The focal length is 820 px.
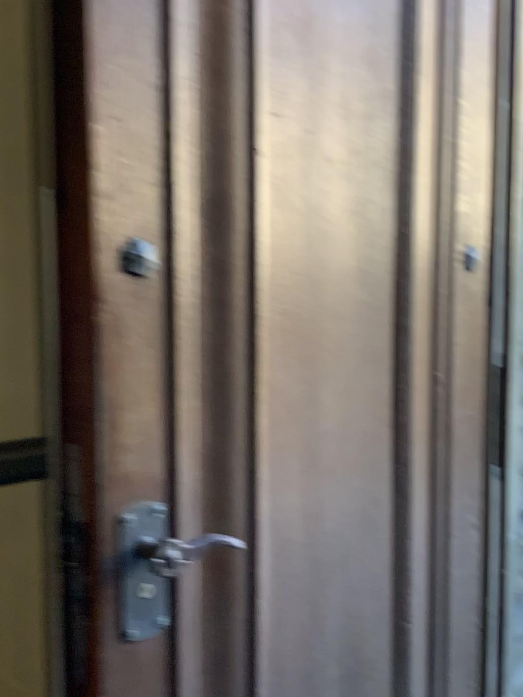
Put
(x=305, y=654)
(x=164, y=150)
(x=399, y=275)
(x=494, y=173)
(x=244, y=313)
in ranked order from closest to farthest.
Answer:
(x=164, y=150) → (x=244, y=313) → (x=305, y=654) → (x=399, y=275) → (x=494, y=173)

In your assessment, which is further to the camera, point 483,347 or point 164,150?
point 483,347

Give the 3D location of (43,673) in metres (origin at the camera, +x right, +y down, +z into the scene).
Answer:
(-0.60, 0.89, 2.25)

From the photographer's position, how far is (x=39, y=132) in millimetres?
2062

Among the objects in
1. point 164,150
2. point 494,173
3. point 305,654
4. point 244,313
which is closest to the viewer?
point 164,150

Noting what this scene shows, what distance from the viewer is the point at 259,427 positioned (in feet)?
4.76

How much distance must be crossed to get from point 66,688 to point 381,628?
740mm

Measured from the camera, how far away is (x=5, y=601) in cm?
244

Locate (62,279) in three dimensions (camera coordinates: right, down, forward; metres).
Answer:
(-0.32, -0.11, 1.30)

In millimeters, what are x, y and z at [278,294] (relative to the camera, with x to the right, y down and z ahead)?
(31, -98, 1483)

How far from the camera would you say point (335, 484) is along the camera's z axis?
1646 mm

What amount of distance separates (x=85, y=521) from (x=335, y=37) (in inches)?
39.4

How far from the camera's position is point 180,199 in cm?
133

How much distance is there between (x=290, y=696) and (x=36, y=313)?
116 cm

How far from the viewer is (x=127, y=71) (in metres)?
1.24

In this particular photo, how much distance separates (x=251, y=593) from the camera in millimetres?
1474

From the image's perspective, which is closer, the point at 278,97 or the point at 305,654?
the point at 278,97

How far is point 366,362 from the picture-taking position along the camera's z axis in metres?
1.69

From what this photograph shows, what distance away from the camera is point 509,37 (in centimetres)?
201

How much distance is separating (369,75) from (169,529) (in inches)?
38.1

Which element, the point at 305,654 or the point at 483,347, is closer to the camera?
the point at 305,654

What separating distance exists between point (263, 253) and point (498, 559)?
1.18 meters

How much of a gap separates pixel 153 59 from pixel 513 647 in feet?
7.43
